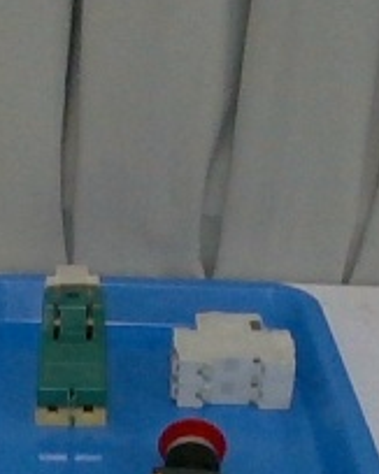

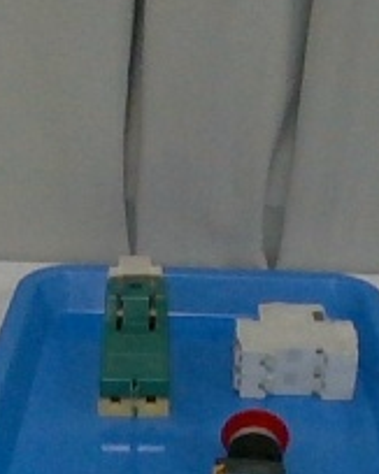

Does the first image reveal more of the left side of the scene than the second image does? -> No.
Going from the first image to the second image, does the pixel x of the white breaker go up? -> Yes.
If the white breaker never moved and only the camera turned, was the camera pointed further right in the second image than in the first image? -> No.
